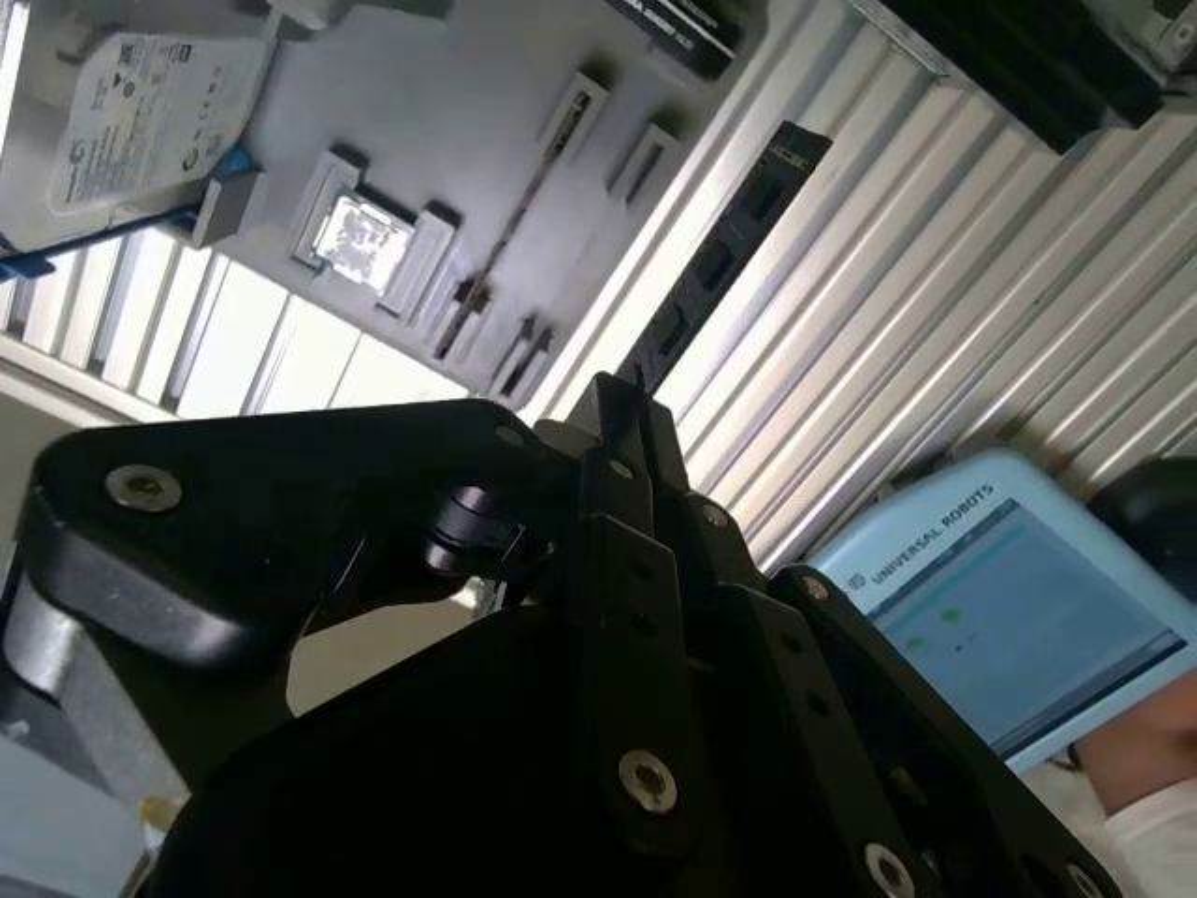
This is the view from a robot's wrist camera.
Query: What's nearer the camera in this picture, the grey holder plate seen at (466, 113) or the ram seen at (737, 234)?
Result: Going with the ram.
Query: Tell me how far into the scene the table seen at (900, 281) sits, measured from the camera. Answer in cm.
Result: It's roughly 35.8 centimeters from the lens.
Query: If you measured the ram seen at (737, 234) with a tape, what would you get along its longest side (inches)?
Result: It's about 2.3 inches long.
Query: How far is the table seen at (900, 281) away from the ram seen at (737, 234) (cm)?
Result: Roughly 25.3 centimeters.
